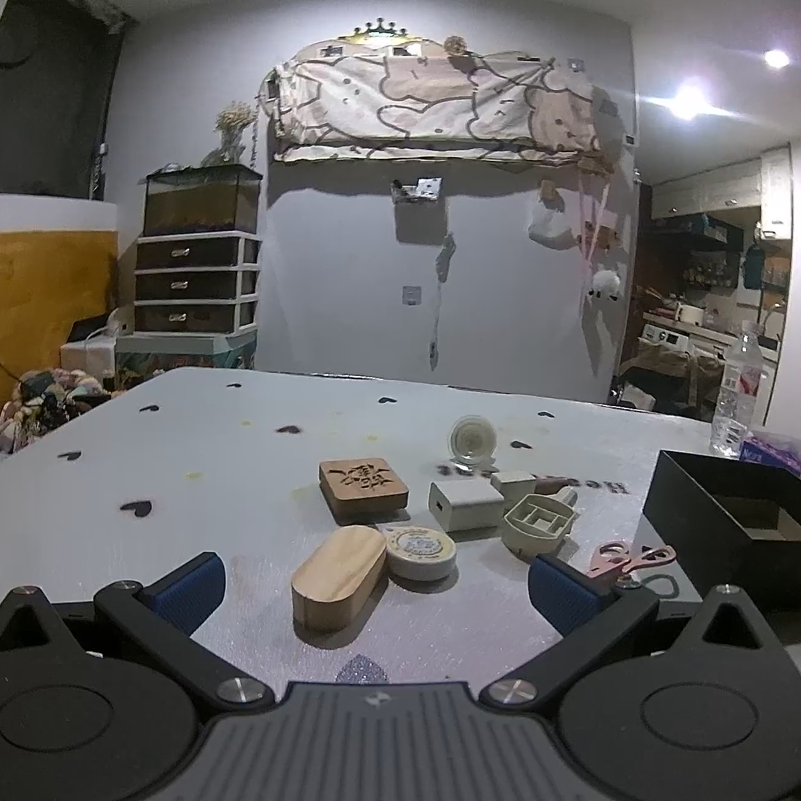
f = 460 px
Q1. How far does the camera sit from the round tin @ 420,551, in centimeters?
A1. Approximately 30.9 centimeters.

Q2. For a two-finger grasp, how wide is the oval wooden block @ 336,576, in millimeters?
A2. It's about 45 millimeters across.

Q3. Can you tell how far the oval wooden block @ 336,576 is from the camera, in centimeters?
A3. 26.9 centimeters or so.

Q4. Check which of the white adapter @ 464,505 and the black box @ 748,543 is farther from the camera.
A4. The white adapter is further.

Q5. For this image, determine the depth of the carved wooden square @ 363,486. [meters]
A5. It's 0.391 meters away.

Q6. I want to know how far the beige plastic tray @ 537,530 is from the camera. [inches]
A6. About 13.7 inches.

